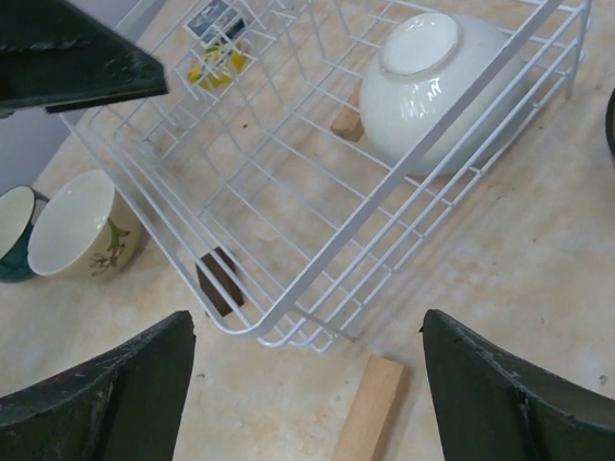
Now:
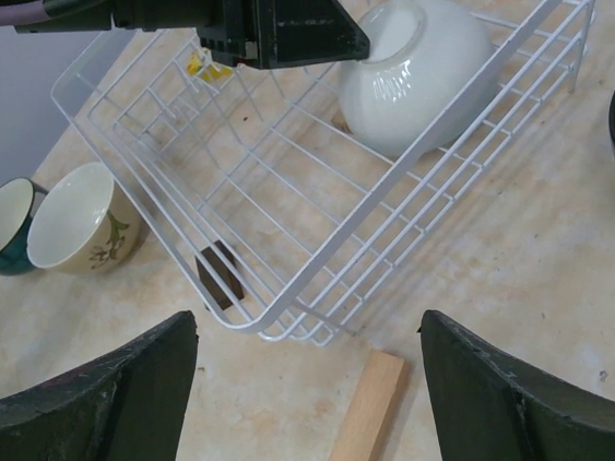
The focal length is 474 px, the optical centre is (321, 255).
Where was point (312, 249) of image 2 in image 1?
[312, 255]
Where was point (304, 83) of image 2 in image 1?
[303, 90]
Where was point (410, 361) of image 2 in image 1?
[410, 366]
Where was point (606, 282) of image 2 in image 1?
[605, 286]
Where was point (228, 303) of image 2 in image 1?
[228, 309]
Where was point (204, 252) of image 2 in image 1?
[204, 259]
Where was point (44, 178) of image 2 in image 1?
[45, 186]
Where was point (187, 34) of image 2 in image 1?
[187, 42]
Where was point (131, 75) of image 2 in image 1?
hidden
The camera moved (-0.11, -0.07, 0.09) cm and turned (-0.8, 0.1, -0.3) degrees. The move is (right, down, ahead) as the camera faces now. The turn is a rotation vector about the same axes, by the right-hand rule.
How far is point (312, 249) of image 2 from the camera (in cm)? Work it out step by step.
Match in image 1: (312, 255)
Lens distortion: small
Without the rotation = (312, 255) rotated by (0.8, -0.1, 0.3) degrees = (311, 248)
Disparity in x = 311 - 312 = -1 px, too small to triangulate
Depth ≈ 38.2 cm
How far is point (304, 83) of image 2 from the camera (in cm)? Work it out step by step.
Match in image 1: (303, 90)
Lens distortion: small
Without the rotation = (303, 90) rotated by (0.8, -0.1, 0.3) degrees = (303, 82)
Disparity in x = 303 - 304 = -1 px, too small to triangulate
Depth ≈ 47.9 cm
